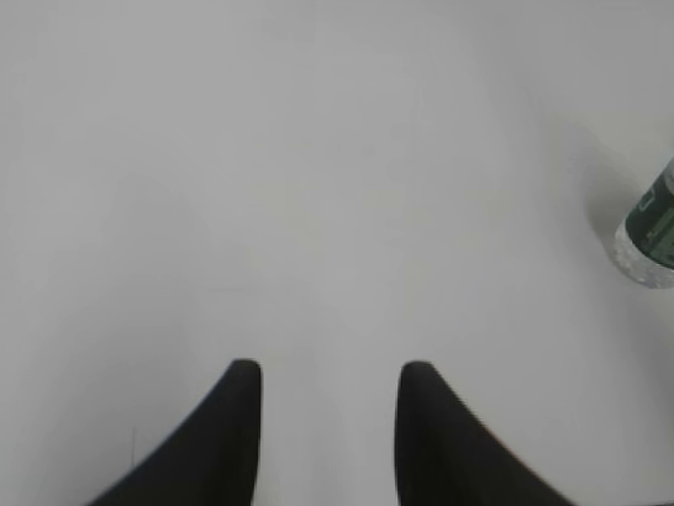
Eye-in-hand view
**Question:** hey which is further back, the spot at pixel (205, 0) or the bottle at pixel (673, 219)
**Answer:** the spot at pixel (205, 0)

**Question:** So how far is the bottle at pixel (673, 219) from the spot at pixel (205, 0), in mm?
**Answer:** around 465 mm

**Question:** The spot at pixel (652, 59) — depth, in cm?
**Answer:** around 62.5 cm

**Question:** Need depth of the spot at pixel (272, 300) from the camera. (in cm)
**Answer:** around 39.7 cm

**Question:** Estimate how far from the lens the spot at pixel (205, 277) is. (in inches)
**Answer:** around 15.8 in

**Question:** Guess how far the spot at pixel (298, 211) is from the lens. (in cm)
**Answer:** around 44.7 cm

